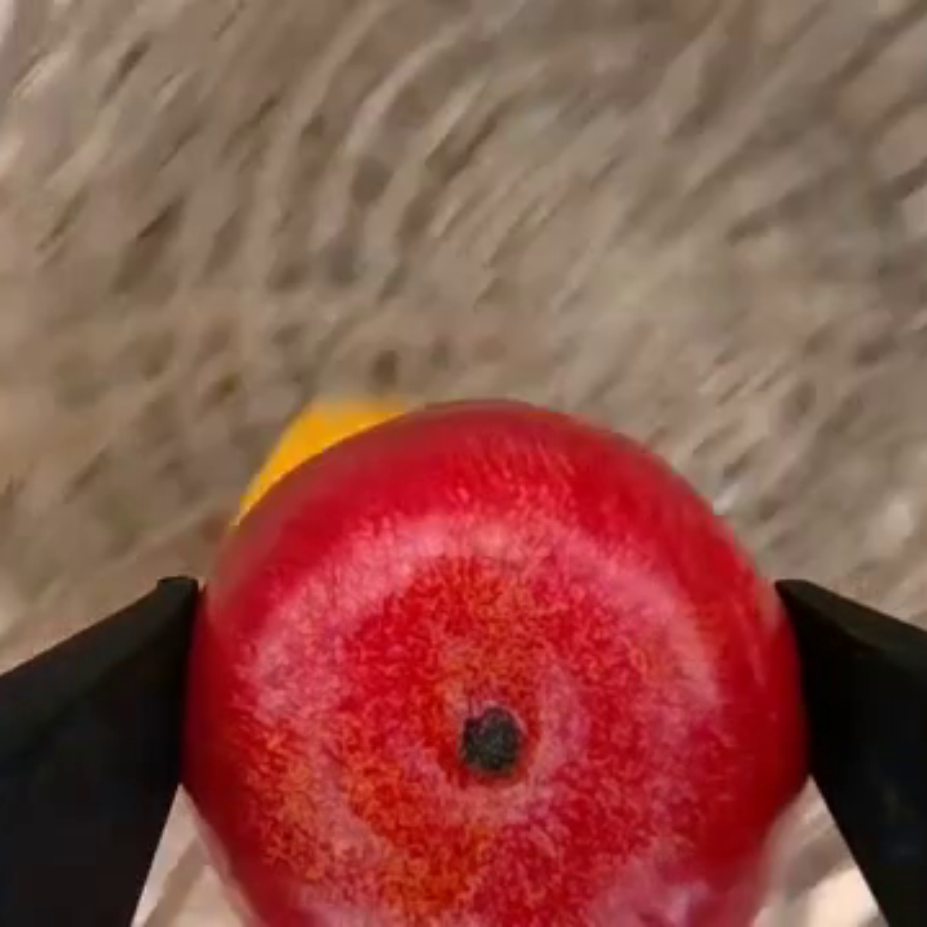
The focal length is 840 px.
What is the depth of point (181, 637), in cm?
9.2
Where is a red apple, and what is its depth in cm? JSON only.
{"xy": [495, 719], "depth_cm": 8.2}
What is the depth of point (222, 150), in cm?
24.7
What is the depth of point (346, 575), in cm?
8.4
